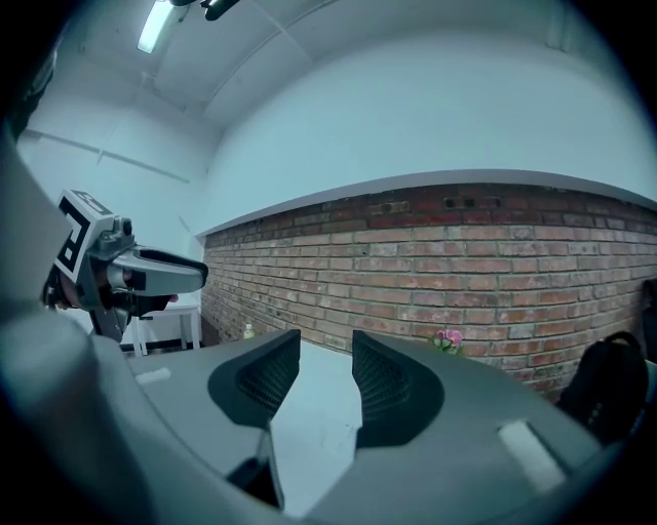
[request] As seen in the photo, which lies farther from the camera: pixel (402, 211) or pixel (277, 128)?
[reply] My answer is pixel (277, 128).
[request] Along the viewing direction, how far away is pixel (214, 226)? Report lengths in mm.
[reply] It's 1158 millimetres away.
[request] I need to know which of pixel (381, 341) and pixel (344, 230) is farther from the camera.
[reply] That's pixel (344, 230).
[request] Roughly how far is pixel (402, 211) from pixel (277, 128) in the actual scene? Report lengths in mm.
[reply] About 999 millimetres.
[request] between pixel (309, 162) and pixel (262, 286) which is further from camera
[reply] Pixel (262, 286) is further away.
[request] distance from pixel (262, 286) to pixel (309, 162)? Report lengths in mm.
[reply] Best guess: 761 millimetres.
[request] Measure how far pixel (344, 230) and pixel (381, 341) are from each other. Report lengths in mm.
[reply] It comes to 632 millimetres.
